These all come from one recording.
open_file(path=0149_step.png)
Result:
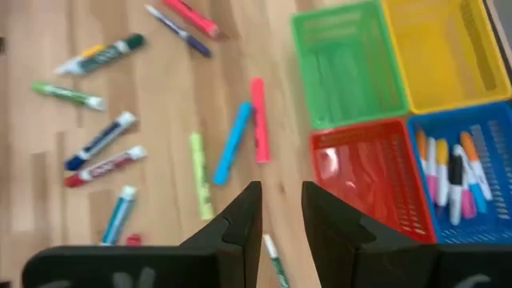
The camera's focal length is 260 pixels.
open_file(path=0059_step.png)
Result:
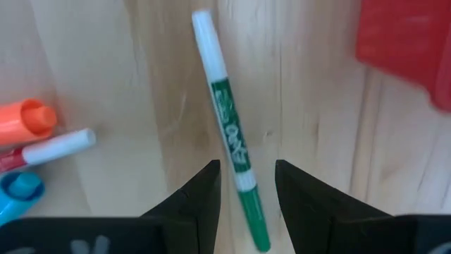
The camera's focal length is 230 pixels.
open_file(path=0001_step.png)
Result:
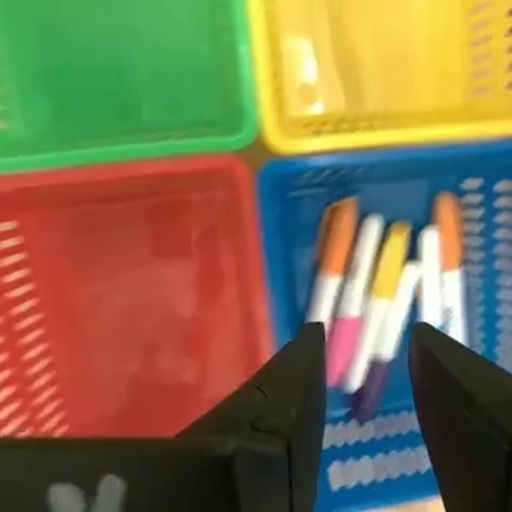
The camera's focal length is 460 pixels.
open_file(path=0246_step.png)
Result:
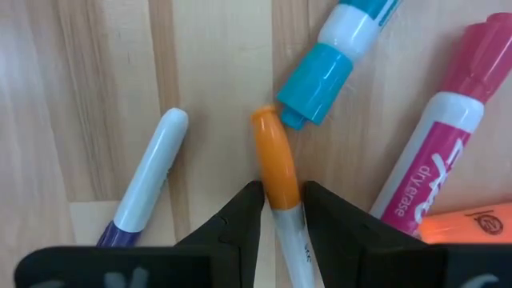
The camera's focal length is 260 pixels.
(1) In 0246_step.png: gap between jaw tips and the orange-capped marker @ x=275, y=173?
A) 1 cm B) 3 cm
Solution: B)
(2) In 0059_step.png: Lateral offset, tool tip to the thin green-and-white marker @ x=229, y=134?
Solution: Left by 1 cm.
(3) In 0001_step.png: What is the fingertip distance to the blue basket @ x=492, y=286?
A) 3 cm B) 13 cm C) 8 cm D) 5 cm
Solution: B)
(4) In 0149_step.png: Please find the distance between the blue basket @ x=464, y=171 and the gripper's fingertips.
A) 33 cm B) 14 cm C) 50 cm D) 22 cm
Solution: A)
